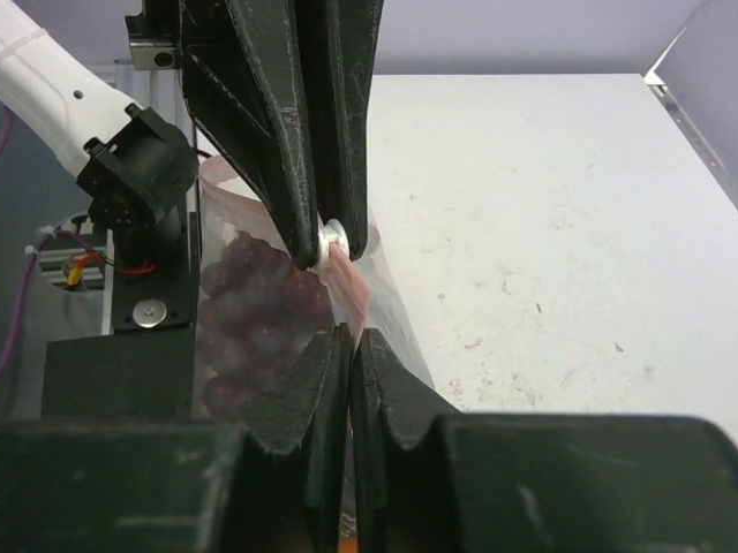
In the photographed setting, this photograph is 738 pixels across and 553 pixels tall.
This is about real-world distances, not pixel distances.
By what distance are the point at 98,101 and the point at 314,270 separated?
322 millimetres

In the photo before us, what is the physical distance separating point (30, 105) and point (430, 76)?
1.737 feet

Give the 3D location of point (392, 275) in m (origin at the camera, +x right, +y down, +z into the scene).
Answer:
(0.025, -0.001, 0.536)

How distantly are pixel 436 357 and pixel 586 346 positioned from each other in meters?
0.167

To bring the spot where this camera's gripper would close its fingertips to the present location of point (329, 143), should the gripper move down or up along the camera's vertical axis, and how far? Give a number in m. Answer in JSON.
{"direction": "up", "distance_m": 0.057}

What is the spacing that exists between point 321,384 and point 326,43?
9.5 cm

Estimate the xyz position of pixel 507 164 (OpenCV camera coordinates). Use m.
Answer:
(0.182, -0.147, 0.658)

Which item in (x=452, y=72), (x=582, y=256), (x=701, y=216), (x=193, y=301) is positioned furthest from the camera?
(x=452, y=72)

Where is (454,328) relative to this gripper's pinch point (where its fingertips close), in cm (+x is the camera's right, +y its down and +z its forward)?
(9.4, 3.6, 36.7)

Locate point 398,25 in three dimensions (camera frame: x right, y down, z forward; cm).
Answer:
(4.0, -33.9, 67.5)

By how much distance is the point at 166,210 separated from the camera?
410mm

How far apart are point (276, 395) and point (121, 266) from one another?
444mm

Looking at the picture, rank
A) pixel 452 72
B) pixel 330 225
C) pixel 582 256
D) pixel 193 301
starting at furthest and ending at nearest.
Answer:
1. pixel 452 72
2. pixel 582 256
3. pixel 193 301
4. pixel 330 225

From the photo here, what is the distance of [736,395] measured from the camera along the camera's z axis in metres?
0.530

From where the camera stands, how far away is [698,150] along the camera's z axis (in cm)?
75.7

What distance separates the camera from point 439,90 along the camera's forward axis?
28.21 inches

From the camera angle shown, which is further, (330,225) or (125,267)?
(125,267)

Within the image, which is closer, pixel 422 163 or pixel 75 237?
pixel 75 237

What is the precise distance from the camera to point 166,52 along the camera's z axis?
167 mm

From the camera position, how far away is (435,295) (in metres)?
0.533

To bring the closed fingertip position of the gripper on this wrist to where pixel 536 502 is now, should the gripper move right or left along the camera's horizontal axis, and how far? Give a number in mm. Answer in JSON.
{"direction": "right", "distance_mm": 16}

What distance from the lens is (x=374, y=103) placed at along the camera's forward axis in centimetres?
68.0

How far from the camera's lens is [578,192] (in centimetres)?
65.2

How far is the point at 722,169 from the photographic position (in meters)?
0.739

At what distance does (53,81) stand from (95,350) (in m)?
0.222

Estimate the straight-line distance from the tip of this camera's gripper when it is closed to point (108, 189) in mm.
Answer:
319

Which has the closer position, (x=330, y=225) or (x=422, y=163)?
(x=330, y=225)
